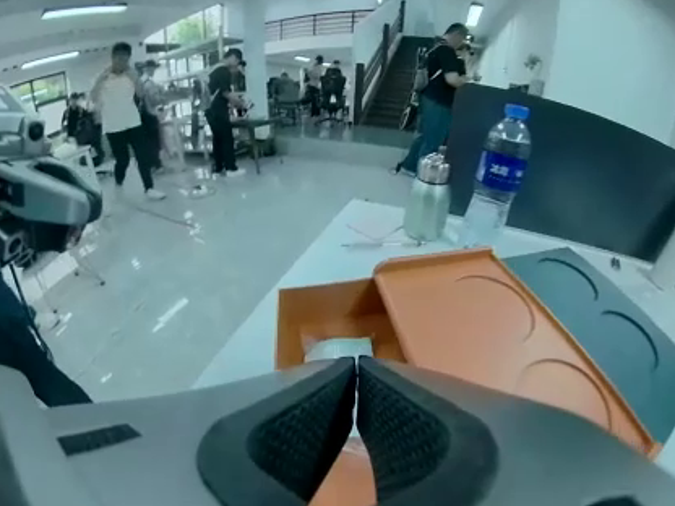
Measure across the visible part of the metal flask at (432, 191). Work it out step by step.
True span ≈ 15.0 cm
Endpoints: (419, 241), (444, 150)
Span in the image = √((444 − 419)² + (241 − 150)²) = 94 px
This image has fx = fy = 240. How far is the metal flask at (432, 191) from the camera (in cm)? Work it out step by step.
Distance = focal length × true span ÷ span in the image = 240 × 15.0 ÷ 94 = 38.3 cm
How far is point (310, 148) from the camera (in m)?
3.457
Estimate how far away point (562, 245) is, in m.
0.401
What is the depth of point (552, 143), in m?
0.322
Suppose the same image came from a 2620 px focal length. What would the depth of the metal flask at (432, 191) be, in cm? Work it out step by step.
Distance = focal length × true span ÷ span in the image = 2620 × 15.0 ÷ 94 = 418.1 cm
